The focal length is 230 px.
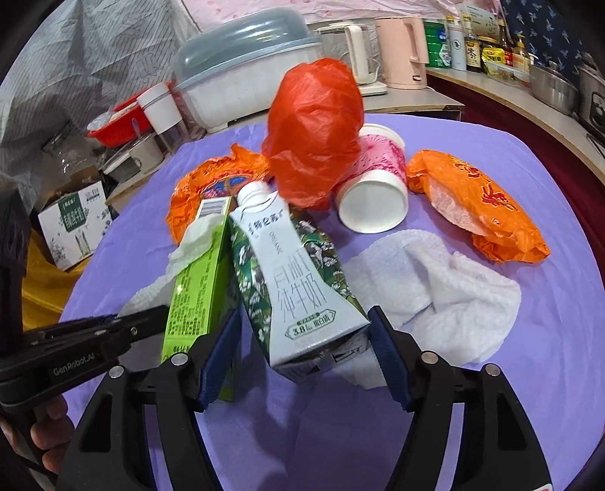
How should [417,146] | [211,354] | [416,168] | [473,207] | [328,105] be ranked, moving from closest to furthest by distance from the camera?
[211,354]
[328,105]
[473,207]
[416,168]
[417,146]

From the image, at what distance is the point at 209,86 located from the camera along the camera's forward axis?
433 mm

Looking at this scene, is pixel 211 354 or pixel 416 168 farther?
pixel 416 168

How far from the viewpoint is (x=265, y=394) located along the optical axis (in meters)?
0.114

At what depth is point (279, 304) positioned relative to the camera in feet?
0.339

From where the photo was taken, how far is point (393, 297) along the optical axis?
0.426 feet

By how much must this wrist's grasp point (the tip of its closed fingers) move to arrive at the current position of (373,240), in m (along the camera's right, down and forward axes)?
(0.050, -0.046, 0.040)

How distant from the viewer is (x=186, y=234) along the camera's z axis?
13.9 centimetres

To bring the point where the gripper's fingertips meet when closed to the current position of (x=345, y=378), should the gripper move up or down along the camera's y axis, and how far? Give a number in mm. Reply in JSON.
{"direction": "down", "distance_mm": 31}

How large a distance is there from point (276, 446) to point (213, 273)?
10.4 centimetres

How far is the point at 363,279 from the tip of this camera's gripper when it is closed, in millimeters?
44

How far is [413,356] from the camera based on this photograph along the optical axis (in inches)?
2.89

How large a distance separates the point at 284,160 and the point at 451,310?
122 mm

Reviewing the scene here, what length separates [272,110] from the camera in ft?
0.394

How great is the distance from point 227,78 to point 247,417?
627 millimetres

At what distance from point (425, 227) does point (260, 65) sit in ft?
1.744

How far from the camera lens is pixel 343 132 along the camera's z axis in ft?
0.364

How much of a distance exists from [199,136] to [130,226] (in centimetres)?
41.4

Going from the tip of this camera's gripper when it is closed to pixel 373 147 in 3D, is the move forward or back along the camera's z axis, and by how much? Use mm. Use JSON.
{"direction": "forward", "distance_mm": 33}

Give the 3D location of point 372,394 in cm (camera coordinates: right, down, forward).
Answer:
(3.6, 7.4, 10.4)

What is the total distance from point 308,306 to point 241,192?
0.340 ft

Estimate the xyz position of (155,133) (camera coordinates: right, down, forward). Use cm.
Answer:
(-41.4, -33.5, 49.1)

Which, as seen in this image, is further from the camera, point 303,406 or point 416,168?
point 416,168

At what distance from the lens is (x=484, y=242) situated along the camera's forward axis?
128mm

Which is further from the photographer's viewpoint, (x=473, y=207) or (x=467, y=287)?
(x=473, y=207)

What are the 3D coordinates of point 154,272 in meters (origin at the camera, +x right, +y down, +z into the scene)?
(-0.148, 0.018, 0.198)

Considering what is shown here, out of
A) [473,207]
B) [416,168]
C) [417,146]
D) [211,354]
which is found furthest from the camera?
[417,146]
